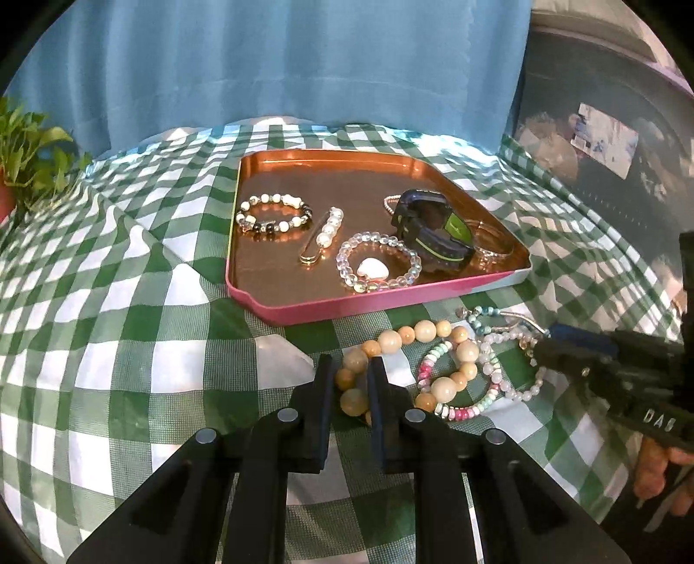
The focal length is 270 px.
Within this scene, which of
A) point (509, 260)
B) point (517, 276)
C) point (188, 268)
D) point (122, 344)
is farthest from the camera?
point (509, 260)

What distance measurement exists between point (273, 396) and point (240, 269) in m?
0.093

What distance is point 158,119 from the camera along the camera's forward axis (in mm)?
345

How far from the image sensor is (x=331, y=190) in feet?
0.886

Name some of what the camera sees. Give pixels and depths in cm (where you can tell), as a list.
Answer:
- pink-rimmed copper tray (347,306): 14.7 cm
- dark watch (433,229): 19.5 cm
- tan bead bracelet (390,341)
- pearl pin (323,236): 19.2 cm

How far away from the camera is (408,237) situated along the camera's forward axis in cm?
19.1

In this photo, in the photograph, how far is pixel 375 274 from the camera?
174 mm

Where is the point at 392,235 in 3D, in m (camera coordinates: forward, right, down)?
(0.221, 0.038, -0.049)

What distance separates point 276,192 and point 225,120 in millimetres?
300

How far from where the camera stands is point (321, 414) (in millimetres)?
77

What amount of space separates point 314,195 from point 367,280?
0.133 m

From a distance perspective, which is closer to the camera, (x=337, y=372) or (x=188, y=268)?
(x=337, y=372)

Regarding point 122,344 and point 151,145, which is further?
point 151,145

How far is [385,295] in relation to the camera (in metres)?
0.152

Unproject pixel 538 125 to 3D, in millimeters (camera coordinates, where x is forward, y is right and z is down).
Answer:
(428, 464, -409)

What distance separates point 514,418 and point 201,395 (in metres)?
0.165

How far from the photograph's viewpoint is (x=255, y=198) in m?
0.221

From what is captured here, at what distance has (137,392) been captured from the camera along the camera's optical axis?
0.321ft
